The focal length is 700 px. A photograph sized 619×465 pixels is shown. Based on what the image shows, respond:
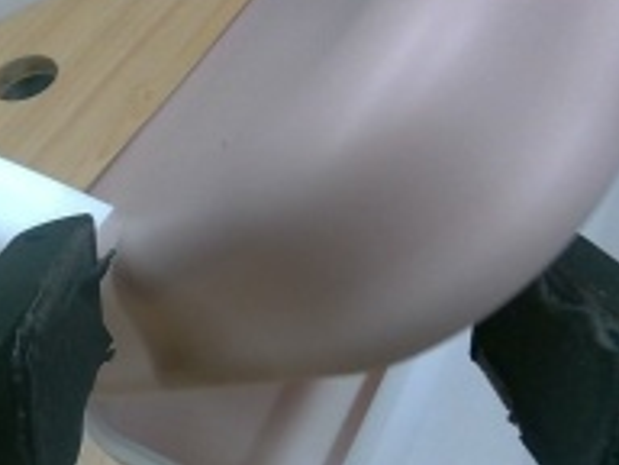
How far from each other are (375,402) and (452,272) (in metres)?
0.124

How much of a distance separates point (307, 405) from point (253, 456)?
23mm

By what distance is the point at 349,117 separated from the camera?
7.5 centimetres

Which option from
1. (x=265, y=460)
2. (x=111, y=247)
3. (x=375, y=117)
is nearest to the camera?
(x=375, y=117)

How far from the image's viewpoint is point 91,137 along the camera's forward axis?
44.3 centimetres

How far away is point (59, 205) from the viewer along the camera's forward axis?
103mm

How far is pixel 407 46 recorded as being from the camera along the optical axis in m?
0.075

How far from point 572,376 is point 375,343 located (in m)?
0.023

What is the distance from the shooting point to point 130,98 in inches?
18.29

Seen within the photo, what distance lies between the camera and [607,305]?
81 mm

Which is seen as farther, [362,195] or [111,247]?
[111,247]

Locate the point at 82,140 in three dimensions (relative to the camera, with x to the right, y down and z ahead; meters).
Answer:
(-0.146, -0.059, 0.442)

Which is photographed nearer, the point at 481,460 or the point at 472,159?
the point at 472,159

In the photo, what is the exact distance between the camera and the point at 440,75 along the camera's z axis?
0.075 m

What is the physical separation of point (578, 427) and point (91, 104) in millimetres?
433

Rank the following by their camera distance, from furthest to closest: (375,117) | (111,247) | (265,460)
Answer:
(265,460)
(111,247)
(375,117)

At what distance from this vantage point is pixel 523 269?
0.241 feet

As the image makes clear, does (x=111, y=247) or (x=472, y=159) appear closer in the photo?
(x=472, y=159)

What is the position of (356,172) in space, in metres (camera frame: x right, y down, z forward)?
(0.005, -0.006, 0.075)

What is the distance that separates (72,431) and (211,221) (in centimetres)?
3.1

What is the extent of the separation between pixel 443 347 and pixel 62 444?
0.507 feet

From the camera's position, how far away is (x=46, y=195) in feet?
0.341

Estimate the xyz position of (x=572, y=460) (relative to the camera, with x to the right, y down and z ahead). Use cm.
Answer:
(3.0, 2.7, 8.3)
